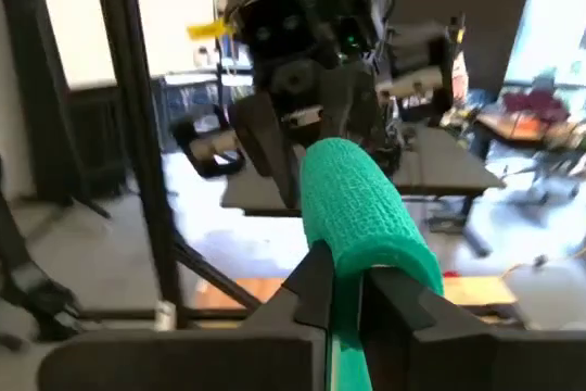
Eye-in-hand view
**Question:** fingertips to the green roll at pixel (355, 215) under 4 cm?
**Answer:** yes

